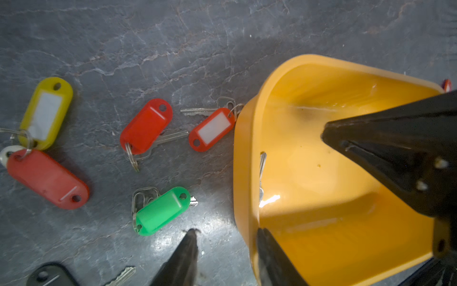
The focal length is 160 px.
> How much is the width of the red-tagged key at pixel [208, 132] in inches? Leave out the unit.
0.8
> How long do you think the red-tagged key at pixel [208, 132] is in inches? Leave out the unit.
2.0
> The green tag at pixel [170, 205] — how wide is it in reality in inches? Leave out the unit.
0.9
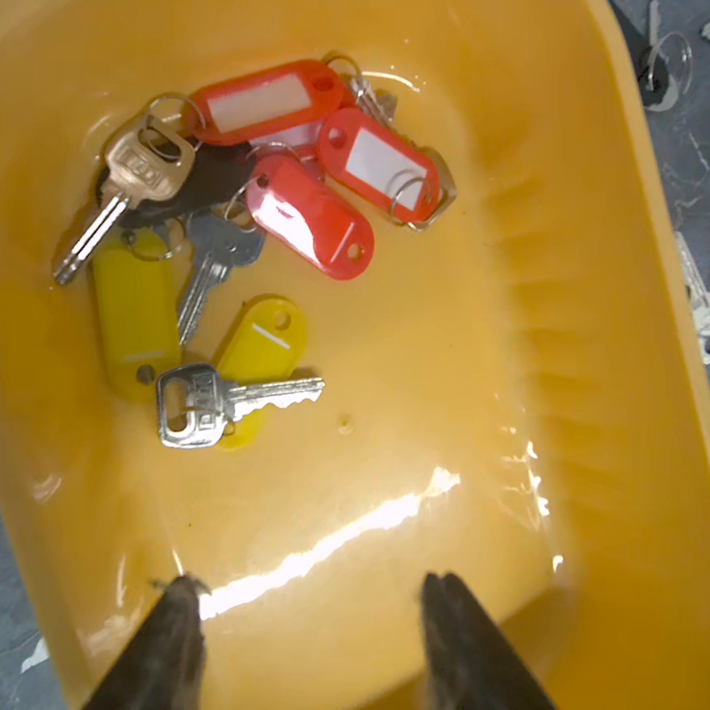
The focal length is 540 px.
> How much is the width of the yellow-tagged key at pixel [132, 283] in inches? Leave out the unit.
0.9
